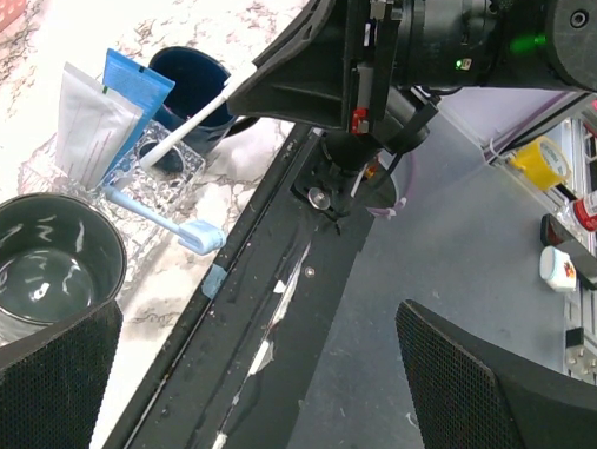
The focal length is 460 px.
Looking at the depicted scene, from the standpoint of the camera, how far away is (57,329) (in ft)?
0.361

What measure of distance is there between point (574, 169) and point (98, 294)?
1001 millimetres

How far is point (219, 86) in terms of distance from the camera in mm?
453

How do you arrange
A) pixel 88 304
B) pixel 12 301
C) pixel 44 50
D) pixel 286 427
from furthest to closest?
pixel 44 50 → pixel 286 427 → pixel 88 304 → pixel 12 301

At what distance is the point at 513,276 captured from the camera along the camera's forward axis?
71.5 cm

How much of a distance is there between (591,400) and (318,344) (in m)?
0.413

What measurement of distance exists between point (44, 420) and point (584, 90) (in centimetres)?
22.4

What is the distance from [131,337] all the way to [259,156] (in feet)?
0.854

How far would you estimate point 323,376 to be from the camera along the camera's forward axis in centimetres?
45.6

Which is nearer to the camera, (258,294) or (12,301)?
(12,301)

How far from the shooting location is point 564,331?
2.378 ft

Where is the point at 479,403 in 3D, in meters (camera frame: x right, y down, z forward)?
(0.035, 0.034, 0.087)

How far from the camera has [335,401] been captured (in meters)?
0.451

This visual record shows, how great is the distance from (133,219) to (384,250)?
12.23 inches

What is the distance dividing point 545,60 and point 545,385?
0.169 meters

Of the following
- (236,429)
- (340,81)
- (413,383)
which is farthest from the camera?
(236,429)

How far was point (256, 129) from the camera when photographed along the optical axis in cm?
55.9

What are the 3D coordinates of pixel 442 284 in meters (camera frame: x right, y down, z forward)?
(0.190, 0.080, 0.616)

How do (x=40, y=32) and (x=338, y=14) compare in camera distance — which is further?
(x=40, y=32)

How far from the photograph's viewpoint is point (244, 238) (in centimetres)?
48.3

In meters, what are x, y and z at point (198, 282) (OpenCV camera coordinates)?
(-0.095, 0.055, 0.430)

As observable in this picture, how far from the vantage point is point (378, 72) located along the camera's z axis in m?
0.260

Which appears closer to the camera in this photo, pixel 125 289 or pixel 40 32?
pixel 125 289
